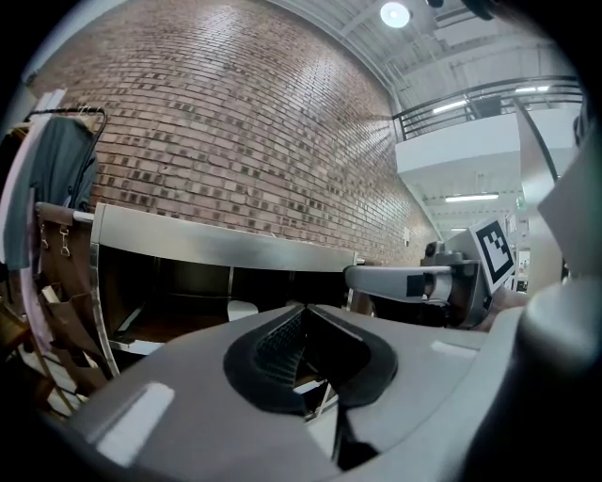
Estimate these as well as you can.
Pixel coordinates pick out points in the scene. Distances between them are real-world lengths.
Question: what is distance between the spot at pixel (287, 224) and the spot at pixel (348, 228)
No need to be exact. Spell it out.
Answer: Sixty-four centimetres.

Question: How far is the spot at pixel (334, 269) from where the picture was taken? No need to be exact. Spell it out.
Answer: Forty-six centimetres.

Question: what is the distance from camera to the spot at pixel (320, 235) minus the distance to the spot at pixel (287, 224)
No need to be exact. Spell it out.
Answer: Sixteen centimetres.

Question: how far away is the spot at pixel (352, 279) from the spot at pixel (375, 170)
No need to be exact. Spell it out.
Answer: One hundred ninety-four centimetres.

Question: From the camera, how far is the spot at pixel (348, 228)? No need to be exact. Spell it out.
Answer: One hundred twenty-eight centimetres.

Question: For the log: distance between the spot at pixel (320, 235) and the spot at pixel (372, 120)? No need to be exact. Spell it out.
Answer: Two hundred centimetres.

Question: Which of these is closer to the viewer: the spot at pixel (352, 279) or the spot at pixel (375, 170)?
Answer: The spot at pixel (352, 279).

